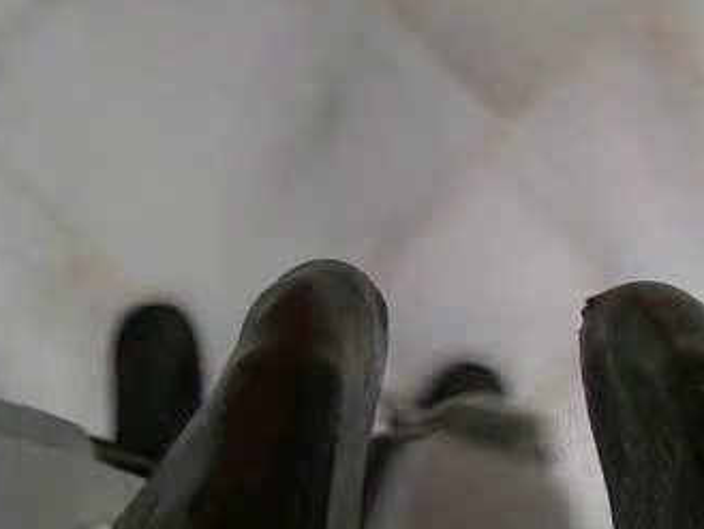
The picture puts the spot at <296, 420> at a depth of 66 millimeters.
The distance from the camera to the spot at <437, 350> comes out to 622 millimeters.
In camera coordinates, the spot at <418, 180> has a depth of 626 millimeters.
